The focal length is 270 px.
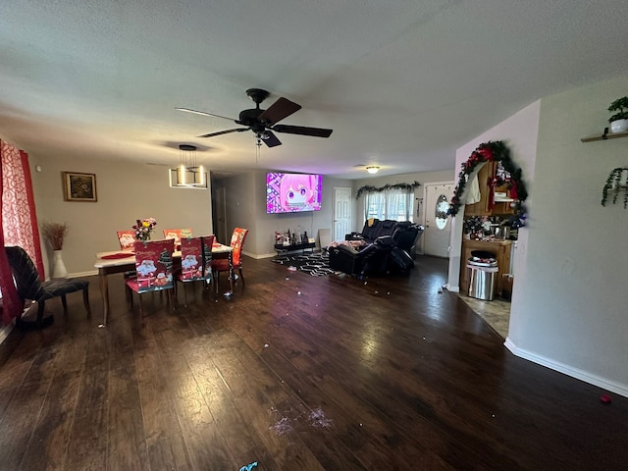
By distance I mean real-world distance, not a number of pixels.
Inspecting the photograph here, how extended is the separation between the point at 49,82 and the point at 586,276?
448 centimetres

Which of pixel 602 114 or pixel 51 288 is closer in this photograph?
pixel 602 114

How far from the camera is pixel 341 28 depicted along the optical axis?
4.63 feet

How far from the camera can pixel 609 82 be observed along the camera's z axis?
6.48 feet

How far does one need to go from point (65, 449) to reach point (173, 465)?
688 millimetres

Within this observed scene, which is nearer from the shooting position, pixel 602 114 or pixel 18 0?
pixel 18 0

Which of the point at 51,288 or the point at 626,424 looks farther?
the point at 51,288

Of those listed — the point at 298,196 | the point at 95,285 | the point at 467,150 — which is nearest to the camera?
the point at 467,150

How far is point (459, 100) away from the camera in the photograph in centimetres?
238

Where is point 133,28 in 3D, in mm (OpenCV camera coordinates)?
(-963, -1105, 1420)

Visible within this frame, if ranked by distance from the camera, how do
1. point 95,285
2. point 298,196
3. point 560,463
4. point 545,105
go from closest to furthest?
point 560,463
point 545,105
point 95,285
point 298,196

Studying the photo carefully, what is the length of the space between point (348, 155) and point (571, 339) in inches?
153

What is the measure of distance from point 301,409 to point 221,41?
7.91 ft

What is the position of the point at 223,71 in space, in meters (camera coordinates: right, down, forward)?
(-0.64, -1.15, 1.86)

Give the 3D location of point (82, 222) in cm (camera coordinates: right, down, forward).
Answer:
(-454, -26, 521)

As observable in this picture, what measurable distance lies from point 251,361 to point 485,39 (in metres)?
2.90

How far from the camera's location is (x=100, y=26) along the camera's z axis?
4.58 ft

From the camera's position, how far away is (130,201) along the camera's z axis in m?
5.65

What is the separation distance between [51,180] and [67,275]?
179cm

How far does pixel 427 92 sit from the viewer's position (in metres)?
2.21

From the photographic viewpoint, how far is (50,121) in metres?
2.87

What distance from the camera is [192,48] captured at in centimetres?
160

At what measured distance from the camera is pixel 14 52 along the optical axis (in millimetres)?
1622
